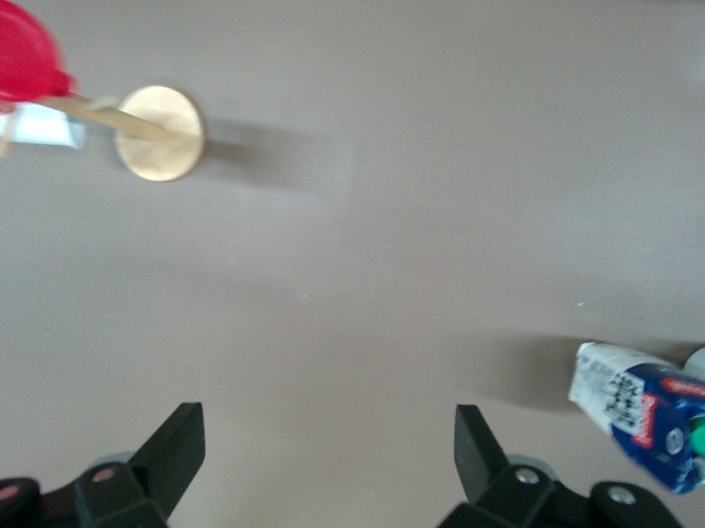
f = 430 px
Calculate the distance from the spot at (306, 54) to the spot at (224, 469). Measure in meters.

0.579 m

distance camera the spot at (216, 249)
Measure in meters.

0.580 m

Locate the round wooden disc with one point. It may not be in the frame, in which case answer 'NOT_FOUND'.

(161, 134)

